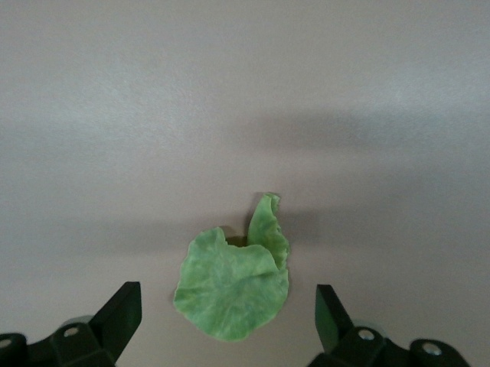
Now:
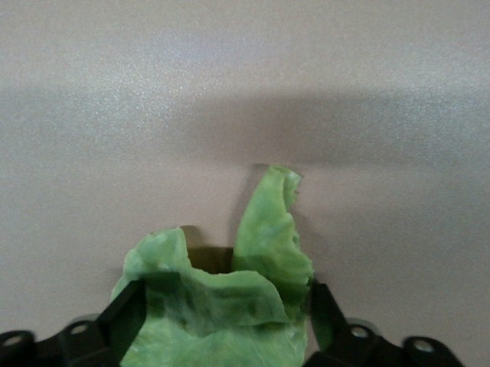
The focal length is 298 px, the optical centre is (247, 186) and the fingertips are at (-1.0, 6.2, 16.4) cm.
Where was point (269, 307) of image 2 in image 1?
[267, 263]
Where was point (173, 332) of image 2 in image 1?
[215, 285]
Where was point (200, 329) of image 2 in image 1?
[231, 281]
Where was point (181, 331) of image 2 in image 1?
[220, 283]
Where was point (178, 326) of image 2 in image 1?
[218, 281]
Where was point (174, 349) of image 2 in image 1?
[216, 294]
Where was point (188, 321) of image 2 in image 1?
[224, 277]
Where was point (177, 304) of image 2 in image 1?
[217, 268]
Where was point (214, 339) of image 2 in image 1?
[238, 286]
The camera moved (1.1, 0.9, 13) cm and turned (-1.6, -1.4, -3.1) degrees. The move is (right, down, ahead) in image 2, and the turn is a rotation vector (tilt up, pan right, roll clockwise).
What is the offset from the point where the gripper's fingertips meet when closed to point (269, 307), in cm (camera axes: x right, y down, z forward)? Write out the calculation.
In image 1: (267, 263)
Lens distortion: small
Corrected for the turn = (267, 263) rotated by (1.6, 1.4, 3.1) degrees = (270, 255)
Shift in y = 255 − 307 = -52 px
Pixels from centre = 255 − 186 = 69 px
Depth = (focal length × move down − pixels from centre × move ahead) / shift = (298 × 0.9 − 69 × 13) / (-52) = (268.2 − 897) / (-52) = -628.8 / (-52) = 12.1 cm
Right of the camera = (x − centre x) × depth / focal length = (269 − 247) × 12.1 / 298 = 0.9 cm
Down from the camera = (y − centre y) × depth / focal length = (307 − 186) × 12.1 / 298 = 4.9 cm
From the fingertips = (right, down, depth) − fingertips = (0.9, 4.9, 12.1) − (-1.0, 6.2, 16.4) = (1.9, -1.3, -4.3) cm
Would closing now pinch that exact spot? maybe
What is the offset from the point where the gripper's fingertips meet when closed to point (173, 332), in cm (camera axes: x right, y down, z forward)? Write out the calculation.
In image 1: (215, 285)
Lens distortion: small
Corrected for the turn = (215, 285) rotated by (1.6, 1.4, 3.1) degrees = (218, 274)
Shift in y = 274 − 332 = -58 px
Pixels from centre = 274 − 186 = 88 px
Depth = (focal length × move down − pixels from centre × move ahead) / shift = (298 × 0.9 − 88 × 13) / (-58) = (268.2 − 1144) / (-58) = -875.8 / (-58) = 15.1 cm
Right of the camera = (x − centre x) × depth / focal length = (173 − 247) × 15.1 / 298 = -3.7 cm
Down from the camera = (y − centre y) × depth / focal length = (332 − 186) × 15.1 / 298 = 7.4 cm
From the fingertips = (right, down, depth) − fingertips = (-3.7, 7.4, 15.1) − (-1.0, 6.2, 16.4) = (-2.7, 1.2, -1.3) cm
Would closing now pinch that exact spot? maybe
